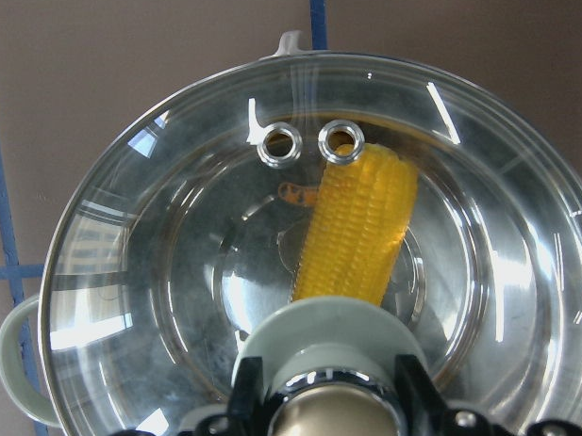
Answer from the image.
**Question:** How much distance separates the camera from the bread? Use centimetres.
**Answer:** Not found.

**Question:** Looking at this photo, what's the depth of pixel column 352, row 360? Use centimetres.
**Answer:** Approximately 14.1cm.

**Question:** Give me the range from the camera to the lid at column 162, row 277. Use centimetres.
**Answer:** Approximately 25.5cm.

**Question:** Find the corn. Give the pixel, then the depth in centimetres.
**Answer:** column 364, row 220, 21.5cm

